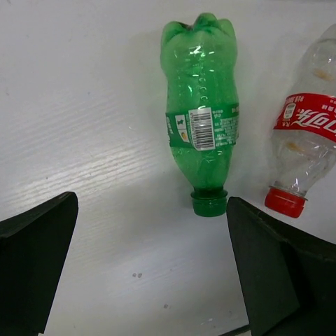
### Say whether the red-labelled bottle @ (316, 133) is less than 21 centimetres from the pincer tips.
yes

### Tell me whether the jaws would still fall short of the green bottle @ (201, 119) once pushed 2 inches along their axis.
yes

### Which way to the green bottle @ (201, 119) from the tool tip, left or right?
right

